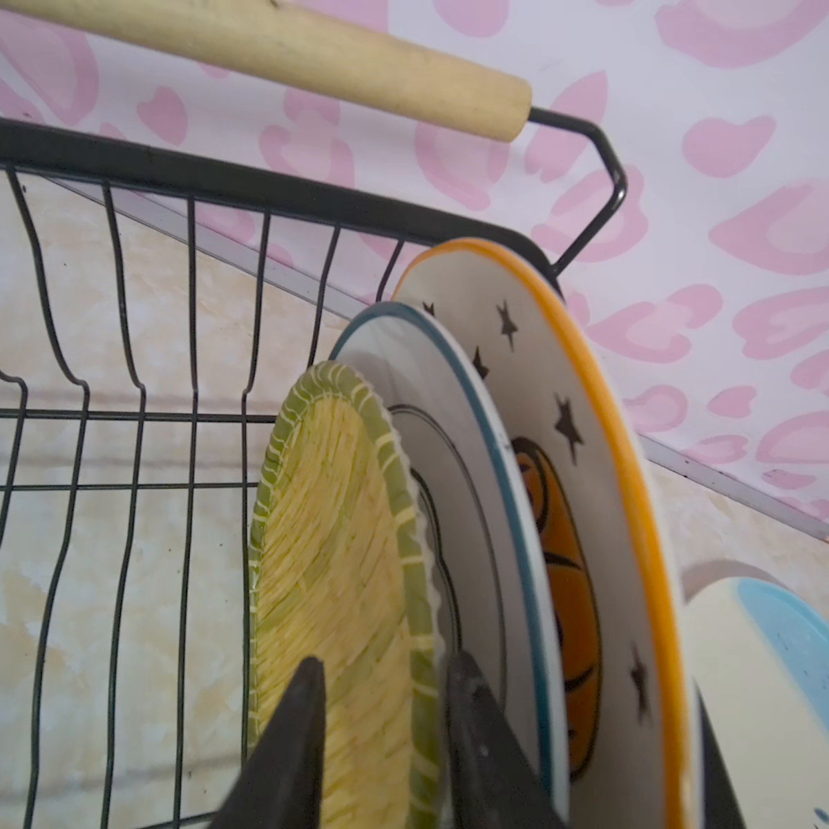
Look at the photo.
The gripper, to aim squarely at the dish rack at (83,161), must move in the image up.
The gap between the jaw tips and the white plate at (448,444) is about 6 cm.
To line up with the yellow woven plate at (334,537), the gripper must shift left.
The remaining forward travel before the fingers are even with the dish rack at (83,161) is 10 cm.
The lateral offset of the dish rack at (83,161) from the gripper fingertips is 9 cm left.
